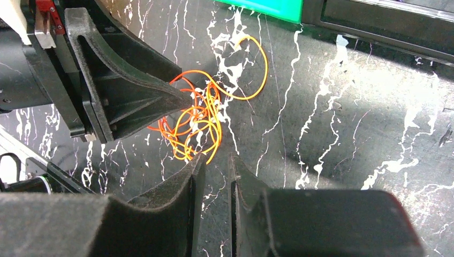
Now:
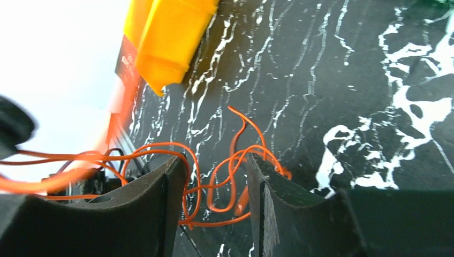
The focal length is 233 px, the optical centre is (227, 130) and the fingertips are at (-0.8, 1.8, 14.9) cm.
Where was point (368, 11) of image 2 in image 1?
[198, 12]
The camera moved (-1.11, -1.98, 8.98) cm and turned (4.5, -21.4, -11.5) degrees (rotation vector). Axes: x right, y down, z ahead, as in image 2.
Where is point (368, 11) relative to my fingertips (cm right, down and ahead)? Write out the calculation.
Match in image 1: (198, 12)
Lens distortion: small
Without the rotation = (198, 12) rotated by (-4.5, 21.4, 11.5) degrees = (308, 35)
Shift in x = 308 - 368 = -60 px
Pixels from centre = 308 - 227 = 81 px
Depth = (focal length · move right - pixels from centre · move ahead) / shift = (233 · (-1.11) - 81 · 8.98) / (-60) = (-258.63 - 727.38) / (-60) = -986.01 / (-60) = 16.4 cm
Right of the camera ≈ 10.1 cm
Down from the camera ≈ -8.5 cm
From the fingertips = (right, down, depth) - fingertips = (10.1, -8.5, 16.4) - (-0.8, 1.8, 14.9) = (10.9, -10.3, 1.5) cm
Between the fingers? no
